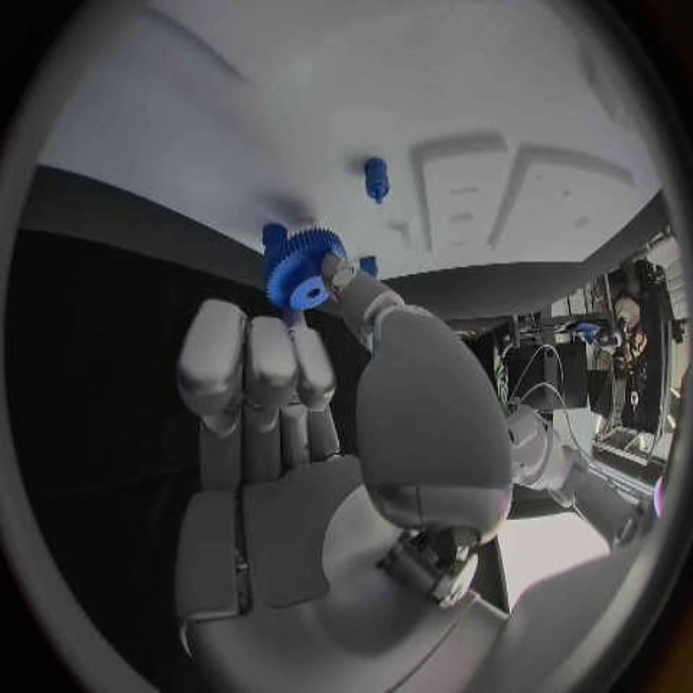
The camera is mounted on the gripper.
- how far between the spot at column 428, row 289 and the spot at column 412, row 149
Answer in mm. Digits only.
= 265
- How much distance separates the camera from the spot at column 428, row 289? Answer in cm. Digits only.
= 31.9
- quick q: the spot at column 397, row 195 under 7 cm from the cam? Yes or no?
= no
